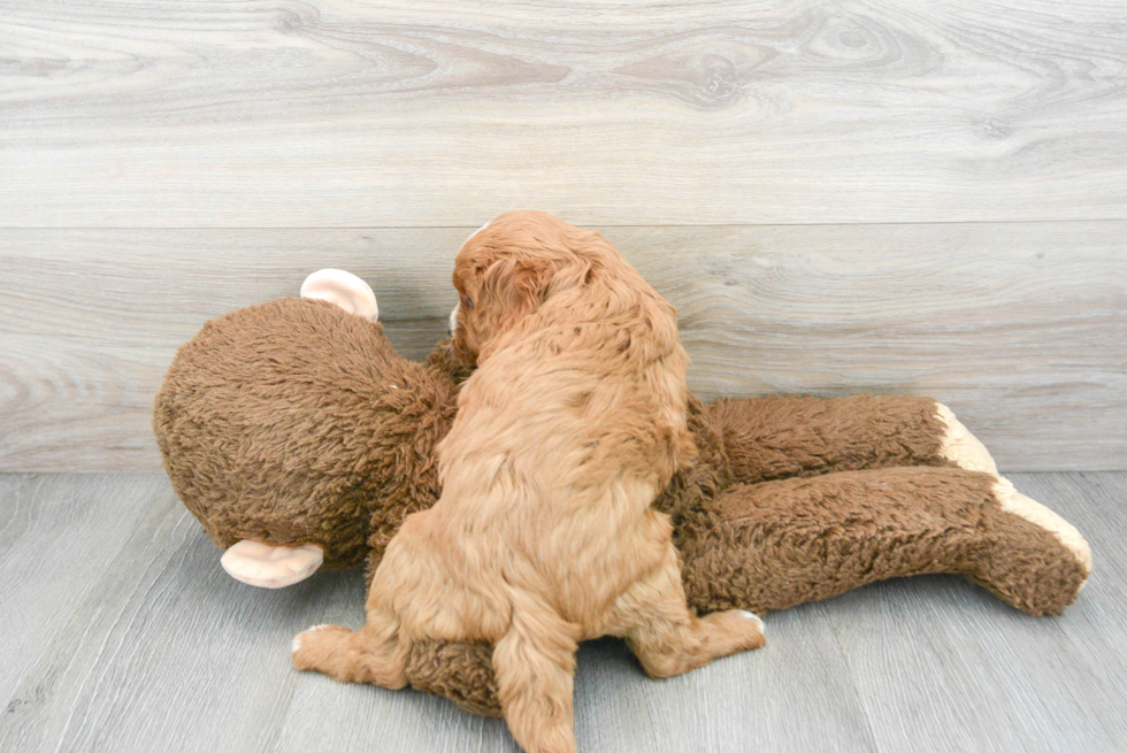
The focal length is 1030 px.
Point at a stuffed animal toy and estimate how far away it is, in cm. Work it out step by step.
Pixel: (740, 512)
Edge pixels: (153, 422), (1085, 546)
Apparent span = √((1085 − 153)² + (546 − 422)²) = 940 px
Real span ≈ 65.0 cm
Distance from the camera = focal length × real span ÷ apparent span = 1030 × 65.0 ÷ 940 = 71.2 cm
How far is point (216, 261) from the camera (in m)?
0.808
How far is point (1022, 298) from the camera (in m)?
0.816
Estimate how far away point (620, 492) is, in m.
0.623
